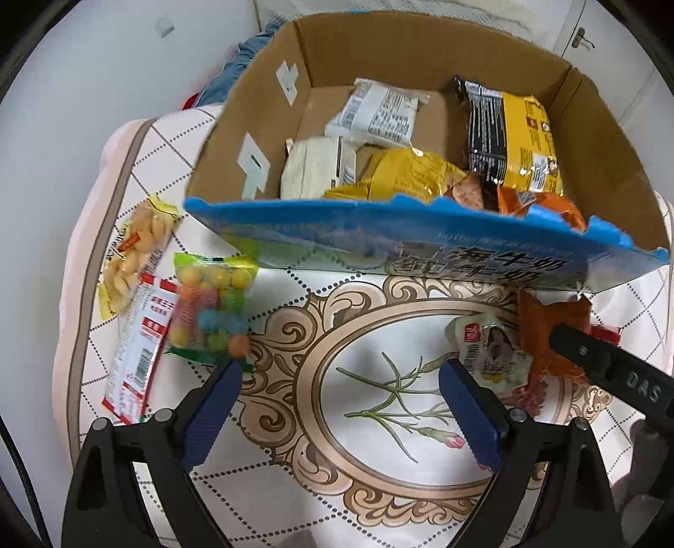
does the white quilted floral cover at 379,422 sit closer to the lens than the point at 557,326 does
No.

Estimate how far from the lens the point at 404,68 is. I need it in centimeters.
21.5 cm.

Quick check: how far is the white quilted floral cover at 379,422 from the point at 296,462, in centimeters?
6.8 cm.

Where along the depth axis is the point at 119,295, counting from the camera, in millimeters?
179 mm.

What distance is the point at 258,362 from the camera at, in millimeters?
186 mm.

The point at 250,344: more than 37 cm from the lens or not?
No.

